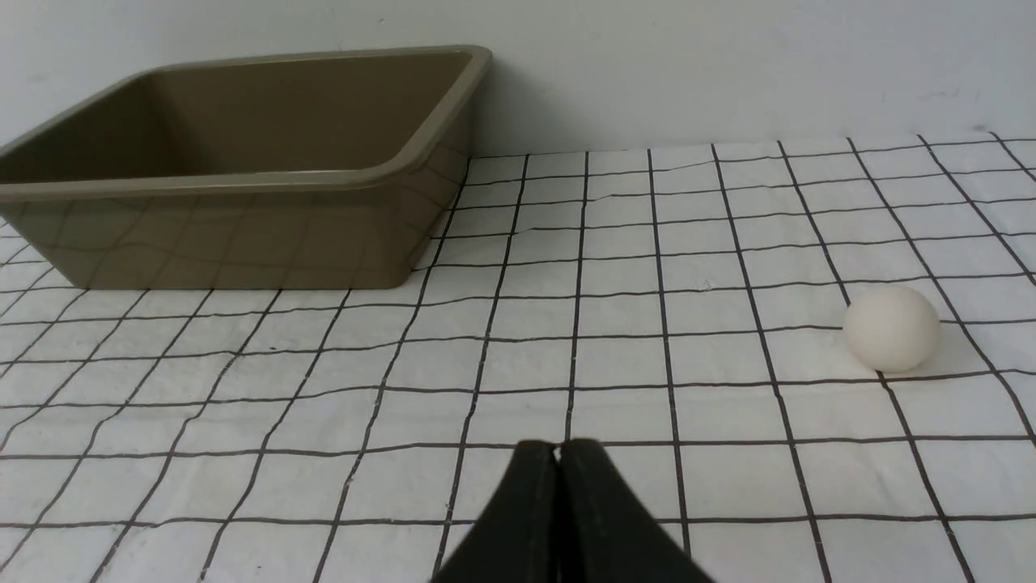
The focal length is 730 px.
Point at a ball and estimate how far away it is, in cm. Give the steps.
Position in the image: (890, 329)
Opposite edges: (891, 285), (891, 372)
Span in pixels = 372 - 285 = 87 px
Real span ≈ 4.0 cm
Distance from the camera = focal length * real span / span in pixels = 730 * 4.0 / 87 = 33.6 cm
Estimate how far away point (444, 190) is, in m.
0.517
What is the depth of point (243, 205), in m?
0.413
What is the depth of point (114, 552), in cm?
31.2
